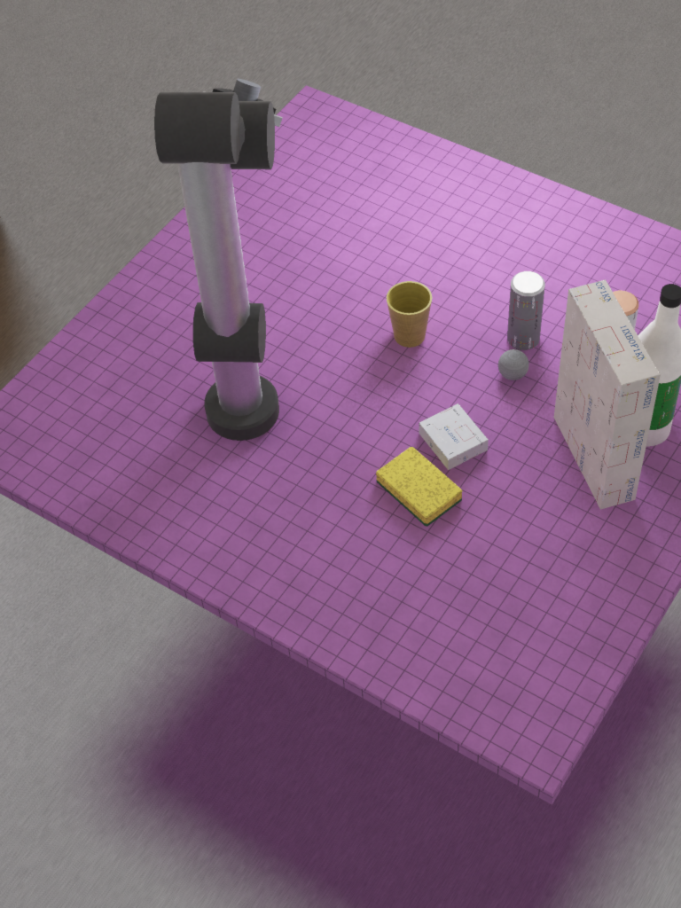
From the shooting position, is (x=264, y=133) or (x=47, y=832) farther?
(x=47, y=832)

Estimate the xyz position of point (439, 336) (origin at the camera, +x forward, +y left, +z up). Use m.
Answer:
(2.347, -0.161, 0.192)

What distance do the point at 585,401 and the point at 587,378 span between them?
0.05 meters

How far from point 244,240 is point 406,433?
512mm

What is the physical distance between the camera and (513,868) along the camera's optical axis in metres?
2.45

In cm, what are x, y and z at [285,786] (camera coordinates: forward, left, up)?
(255.9, 9.7, -59.3)

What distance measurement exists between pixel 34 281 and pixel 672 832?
73.87 inches

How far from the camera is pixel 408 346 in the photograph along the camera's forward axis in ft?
7.65

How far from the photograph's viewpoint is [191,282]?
8.028ft

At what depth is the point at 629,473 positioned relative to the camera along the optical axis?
81.52 inches

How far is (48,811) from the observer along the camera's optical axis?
2.55 metres

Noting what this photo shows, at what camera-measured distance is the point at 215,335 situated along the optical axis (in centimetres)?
207.6

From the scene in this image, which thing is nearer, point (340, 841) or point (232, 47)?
point (340, 841)

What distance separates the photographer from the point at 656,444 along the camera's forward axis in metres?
2.19

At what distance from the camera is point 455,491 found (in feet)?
6.98

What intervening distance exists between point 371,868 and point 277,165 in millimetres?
1256

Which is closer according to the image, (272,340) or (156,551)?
(156,551)
